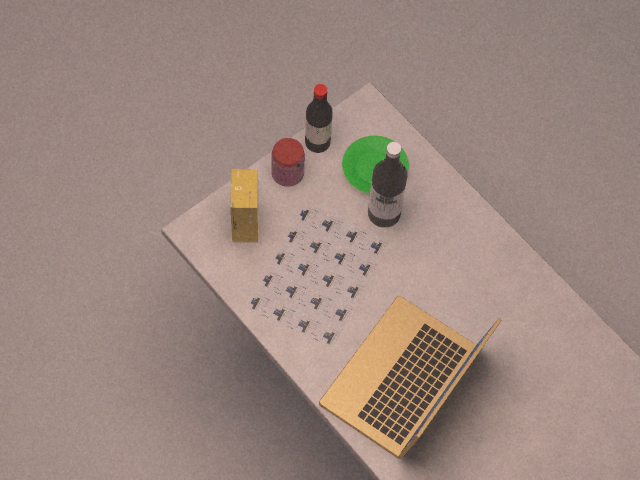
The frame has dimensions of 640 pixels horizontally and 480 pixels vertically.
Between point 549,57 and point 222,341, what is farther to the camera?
point 549,57

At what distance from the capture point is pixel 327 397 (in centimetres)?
310.0

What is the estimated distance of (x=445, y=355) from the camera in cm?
315.0

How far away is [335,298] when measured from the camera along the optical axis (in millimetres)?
3214

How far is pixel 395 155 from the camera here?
3.04m

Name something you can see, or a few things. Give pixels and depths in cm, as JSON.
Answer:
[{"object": "bottle", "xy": [318, 121], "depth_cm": 324.7}]

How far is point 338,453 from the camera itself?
149.90 inches

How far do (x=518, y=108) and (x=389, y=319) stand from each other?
51.70 inches

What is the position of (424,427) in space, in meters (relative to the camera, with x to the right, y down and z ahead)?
(0.208, 0.374, 2.880)

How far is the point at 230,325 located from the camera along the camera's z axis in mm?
3957

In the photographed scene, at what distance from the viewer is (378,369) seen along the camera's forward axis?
3131mm

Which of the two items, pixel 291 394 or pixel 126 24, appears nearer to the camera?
pixel 291 394

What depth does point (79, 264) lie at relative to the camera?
4.02 metres

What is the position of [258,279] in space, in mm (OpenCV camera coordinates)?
(-137, 88, 3229)

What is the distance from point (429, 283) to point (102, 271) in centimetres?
115.3

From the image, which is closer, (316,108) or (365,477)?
(316,108)

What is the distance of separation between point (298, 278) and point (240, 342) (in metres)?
0.75

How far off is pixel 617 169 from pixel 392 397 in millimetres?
1419
